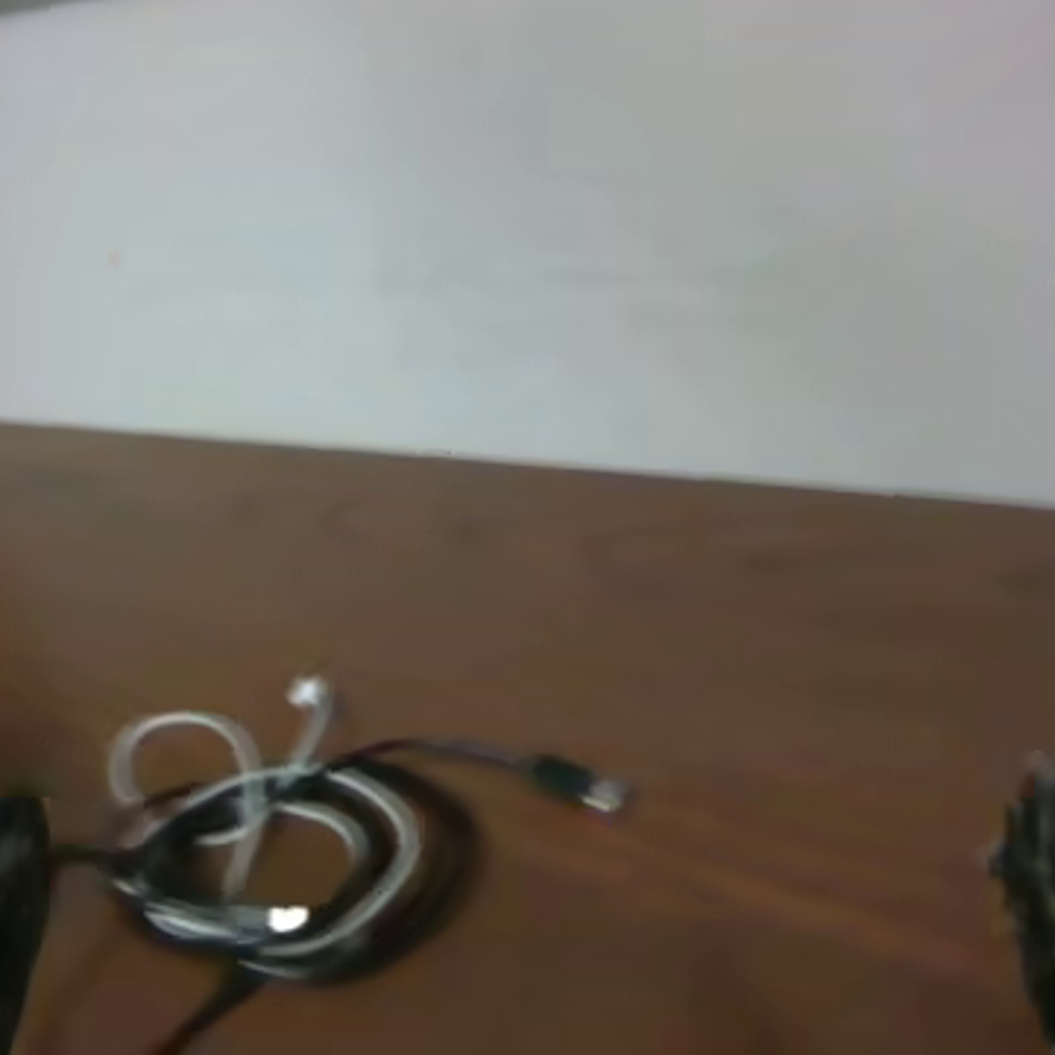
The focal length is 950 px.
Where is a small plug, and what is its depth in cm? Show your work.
Location: (567, 780)
Edges: (527, 767), (624, 799)
Size in pixels = √((624 − 527)² + (799 − 767)²) = 102 px
Actual size ≈ 4.4 cm
Distance from the camera = focal length × actual size ÷ size in pixels = 950 × 4.4 ÷ 102 = 41.0 cm
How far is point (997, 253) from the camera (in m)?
0.516
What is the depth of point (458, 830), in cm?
39.7
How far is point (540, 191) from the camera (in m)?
0.610
